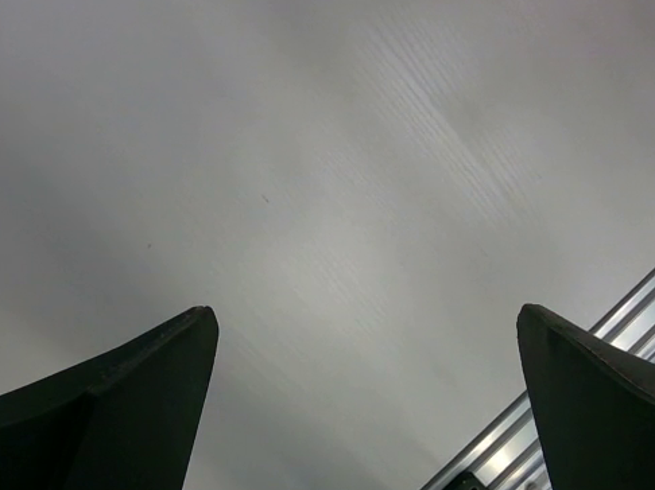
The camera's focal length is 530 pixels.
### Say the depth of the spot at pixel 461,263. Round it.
~0.42 meters

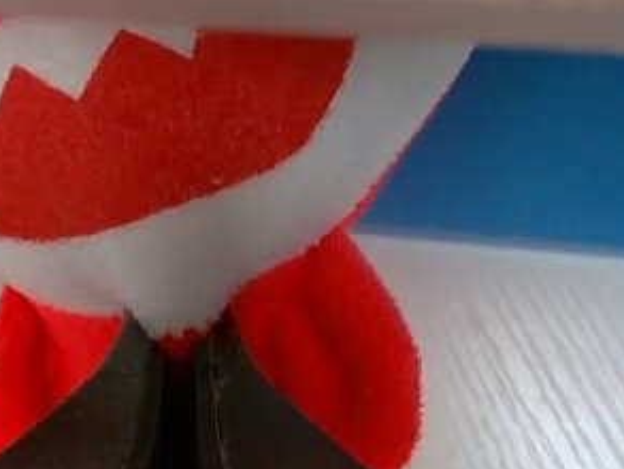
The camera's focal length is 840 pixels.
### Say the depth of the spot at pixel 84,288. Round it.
~0.12 meters

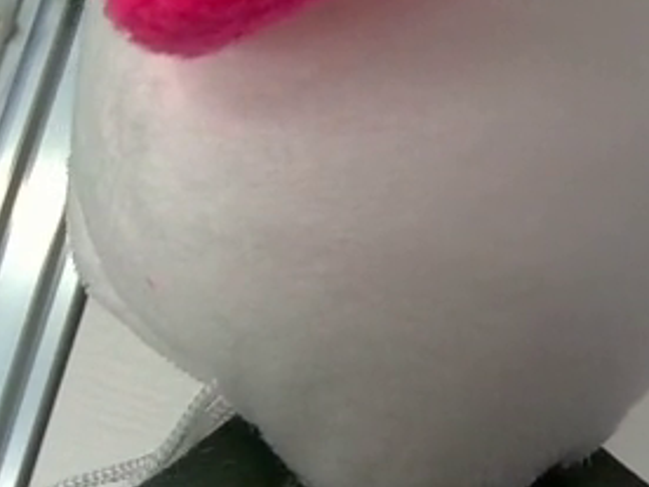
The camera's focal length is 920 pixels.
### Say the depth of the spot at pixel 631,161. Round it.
~0.07 meters

